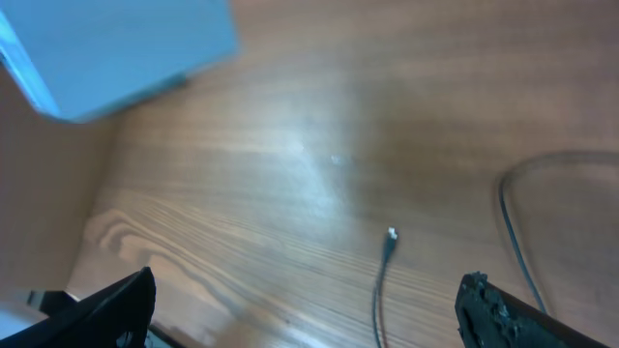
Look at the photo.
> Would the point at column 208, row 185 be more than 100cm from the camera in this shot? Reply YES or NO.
NO
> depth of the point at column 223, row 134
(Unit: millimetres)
around 618mm
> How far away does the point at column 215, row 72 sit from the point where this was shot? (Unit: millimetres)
around 689mm
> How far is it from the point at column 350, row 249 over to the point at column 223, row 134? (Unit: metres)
around 0.348m
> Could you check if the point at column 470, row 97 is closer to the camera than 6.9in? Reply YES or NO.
NO
